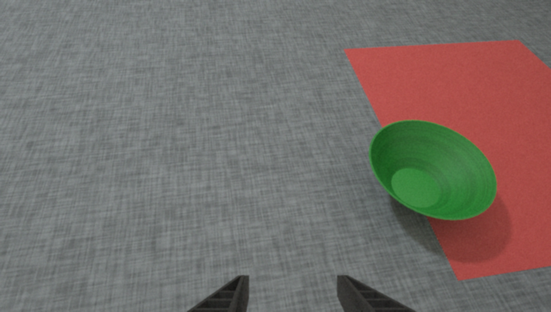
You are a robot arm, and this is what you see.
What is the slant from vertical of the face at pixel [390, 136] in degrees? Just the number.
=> 38
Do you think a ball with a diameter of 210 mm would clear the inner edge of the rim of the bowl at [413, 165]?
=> No.
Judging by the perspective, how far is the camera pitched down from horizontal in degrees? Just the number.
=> 51
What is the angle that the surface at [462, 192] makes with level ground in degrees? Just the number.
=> 50
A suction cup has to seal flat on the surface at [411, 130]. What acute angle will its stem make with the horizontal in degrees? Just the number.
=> 37
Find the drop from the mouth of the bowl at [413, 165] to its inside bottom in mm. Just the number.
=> 34
